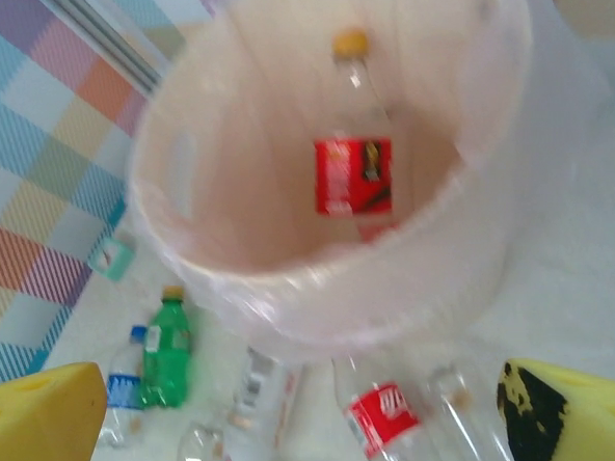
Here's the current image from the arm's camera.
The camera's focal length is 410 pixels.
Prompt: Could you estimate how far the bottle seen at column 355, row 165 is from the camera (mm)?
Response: The bottle seen at column 355, row 165 sits about 346 millimeters away.

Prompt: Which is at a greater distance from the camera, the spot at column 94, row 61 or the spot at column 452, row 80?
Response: I think the spot at column 94, row 61.

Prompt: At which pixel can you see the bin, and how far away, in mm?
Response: column 381, row 290, 225 millimeters

